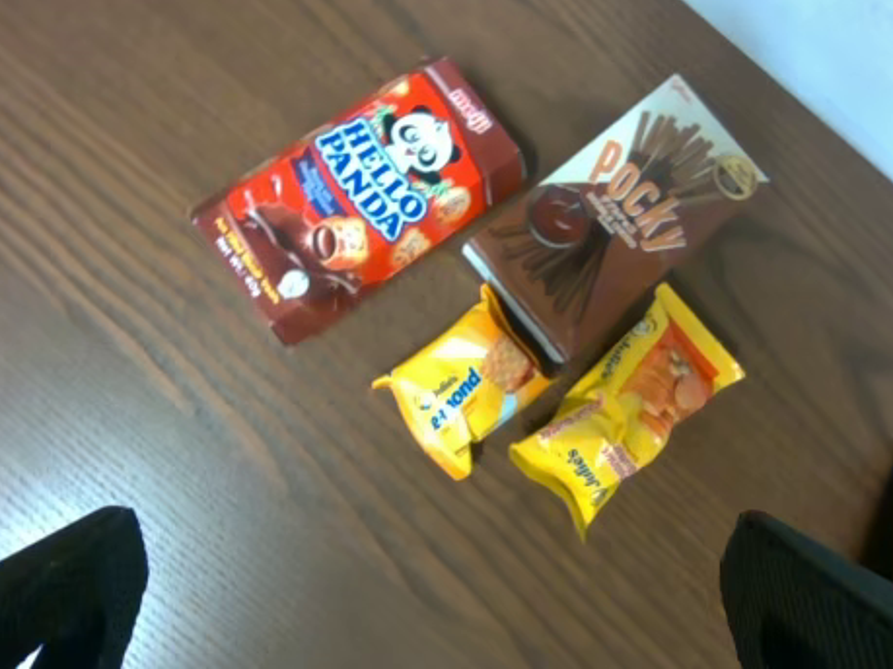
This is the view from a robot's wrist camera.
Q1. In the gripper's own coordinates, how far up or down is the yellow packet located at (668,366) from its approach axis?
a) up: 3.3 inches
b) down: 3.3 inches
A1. b)

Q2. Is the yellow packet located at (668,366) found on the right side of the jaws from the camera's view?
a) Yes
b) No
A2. a)

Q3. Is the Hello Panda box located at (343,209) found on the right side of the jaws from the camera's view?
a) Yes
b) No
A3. b)

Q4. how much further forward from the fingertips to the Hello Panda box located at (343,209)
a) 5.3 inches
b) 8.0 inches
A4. b)

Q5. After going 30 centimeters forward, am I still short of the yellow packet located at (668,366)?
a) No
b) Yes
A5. a)

